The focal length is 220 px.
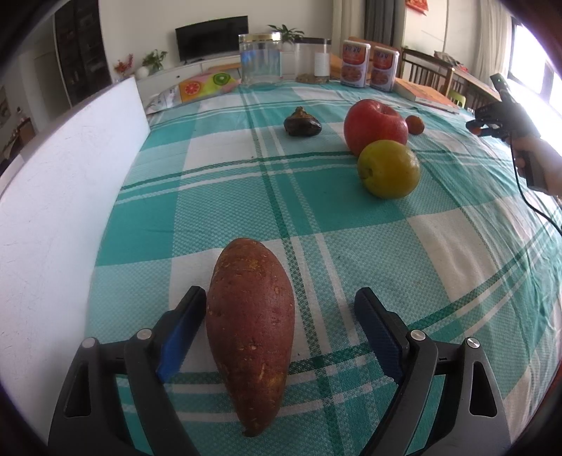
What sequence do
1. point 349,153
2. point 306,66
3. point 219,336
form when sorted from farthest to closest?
point 306,66 > point 349,153 > point 219,336

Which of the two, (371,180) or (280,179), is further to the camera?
(280,179)

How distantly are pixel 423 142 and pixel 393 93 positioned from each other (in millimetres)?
295

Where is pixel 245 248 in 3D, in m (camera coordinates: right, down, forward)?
(-0.015, 0.007, 0.100)

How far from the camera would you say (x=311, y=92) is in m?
0.35

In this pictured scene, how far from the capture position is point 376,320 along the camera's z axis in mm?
83

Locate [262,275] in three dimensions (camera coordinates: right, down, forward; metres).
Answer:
(-0.007, 0.018, 0.089)

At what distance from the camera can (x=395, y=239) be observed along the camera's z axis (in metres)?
0.14

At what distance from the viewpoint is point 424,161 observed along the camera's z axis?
20.4 cm

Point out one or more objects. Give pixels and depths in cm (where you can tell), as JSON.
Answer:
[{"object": "small mandarin", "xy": [415, 125], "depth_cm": 24.3}, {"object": "dark mushroom", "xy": [301, 122], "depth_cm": 21.4}, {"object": "clear jar", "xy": [261, 58]}, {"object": "red apple", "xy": [374, 125], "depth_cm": 16.1}, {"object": "white board", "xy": [63, 196]}, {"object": "reddish sweet potato", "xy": [250, 326], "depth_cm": 7.5}]

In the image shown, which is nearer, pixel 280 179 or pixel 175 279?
pixel 175 279

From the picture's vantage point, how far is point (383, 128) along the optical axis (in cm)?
15.9

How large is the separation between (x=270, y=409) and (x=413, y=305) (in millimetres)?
100

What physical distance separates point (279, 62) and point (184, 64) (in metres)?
2.54

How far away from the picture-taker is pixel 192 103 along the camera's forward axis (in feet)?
1.10

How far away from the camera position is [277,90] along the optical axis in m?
0.36

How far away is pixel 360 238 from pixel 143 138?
30.1cm

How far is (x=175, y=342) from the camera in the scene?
0.238 feet
